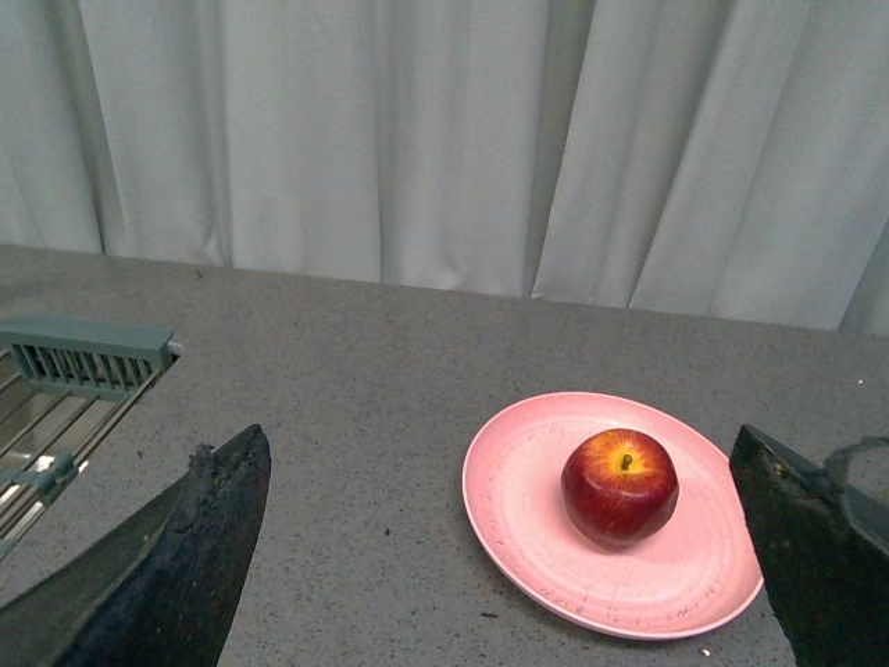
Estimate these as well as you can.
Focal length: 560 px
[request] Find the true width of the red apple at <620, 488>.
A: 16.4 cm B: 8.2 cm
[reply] B
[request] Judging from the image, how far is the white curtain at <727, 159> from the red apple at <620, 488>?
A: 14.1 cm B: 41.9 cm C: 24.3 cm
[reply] B
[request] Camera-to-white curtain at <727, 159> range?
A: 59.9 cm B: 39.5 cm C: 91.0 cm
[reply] A
